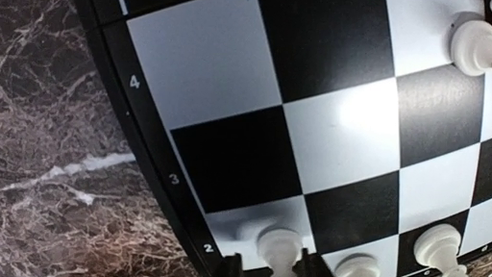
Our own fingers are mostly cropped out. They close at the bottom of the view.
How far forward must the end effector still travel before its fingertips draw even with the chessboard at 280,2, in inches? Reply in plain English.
The axial distance from the jaws to the chessboard at 280,2 is 0.6 in.
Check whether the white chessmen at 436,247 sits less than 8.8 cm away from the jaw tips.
Yes.
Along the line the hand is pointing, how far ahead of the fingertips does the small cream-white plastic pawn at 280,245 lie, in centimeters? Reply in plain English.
For the fingertips to be even with the small cream-white plastic pawn at 280,245, the arm must advance 0.7 cm.
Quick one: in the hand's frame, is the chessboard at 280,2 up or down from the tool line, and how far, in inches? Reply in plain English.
The up/down move of the end effector in its own frame that lines it up with the chessboard at 280,2 is 3.0 in up.
